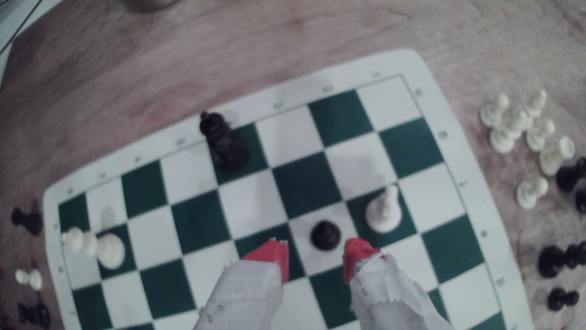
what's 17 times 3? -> fifty-one
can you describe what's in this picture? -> a gripper with red tips reaches over a green and white chessboard on a wooden surface, with black and white pieces on the board and off to the sides.
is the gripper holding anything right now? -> it doesn't look like it's holding anything, its jaws are open near a small black chess piece.
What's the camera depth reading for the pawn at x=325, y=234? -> The depth is 21.9 centimetres.
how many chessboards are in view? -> just one
